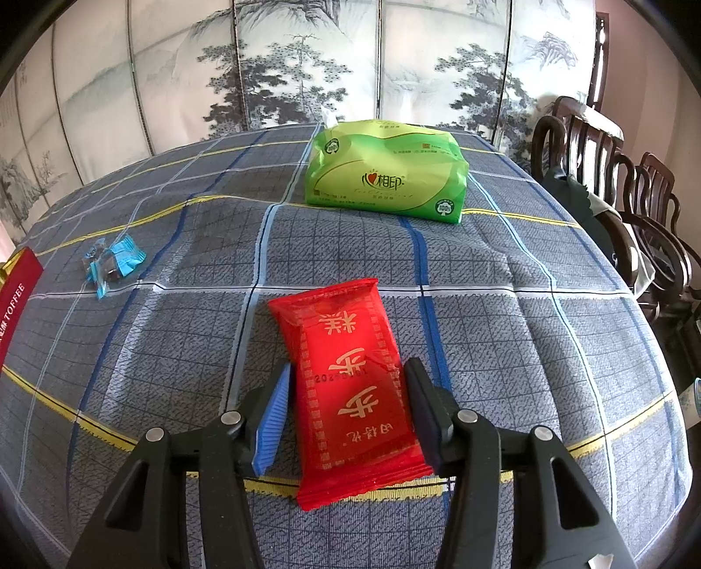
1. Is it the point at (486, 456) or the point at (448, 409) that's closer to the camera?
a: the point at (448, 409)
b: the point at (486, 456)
b
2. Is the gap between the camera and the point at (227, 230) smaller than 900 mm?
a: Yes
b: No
a
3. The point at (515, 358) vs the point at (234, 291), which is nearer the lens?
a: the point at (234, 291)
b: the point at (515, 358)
b
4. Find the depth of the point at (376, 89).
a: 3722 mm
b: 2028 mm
b
